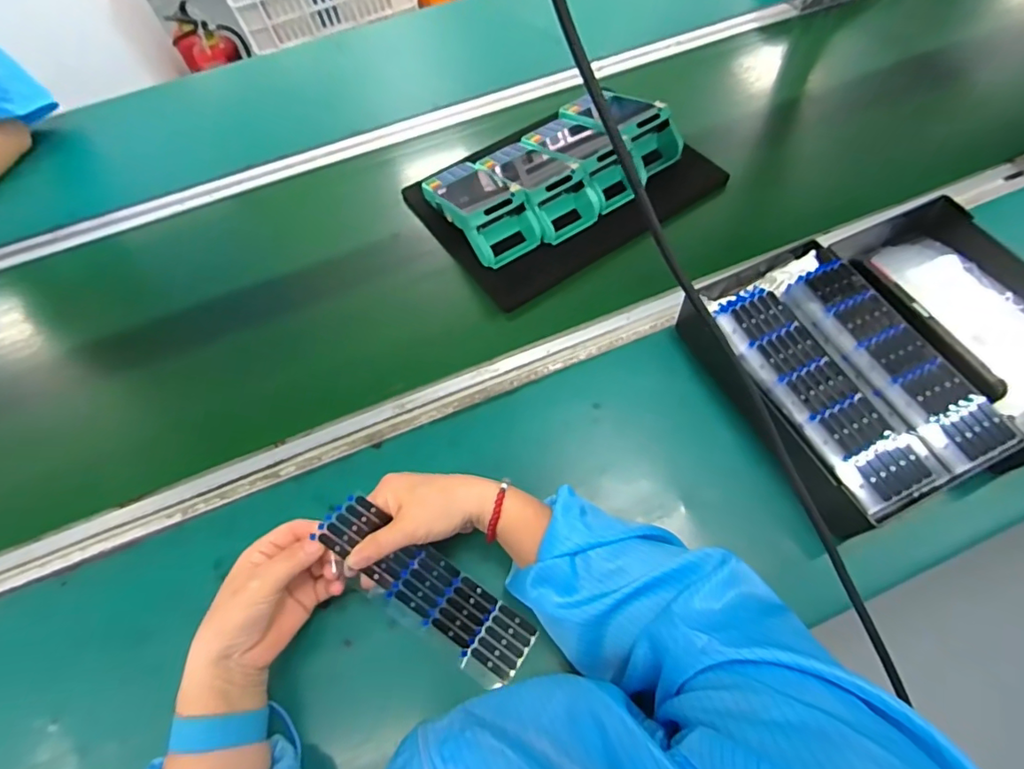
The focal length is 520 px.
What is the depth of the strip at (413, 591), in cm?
41.5
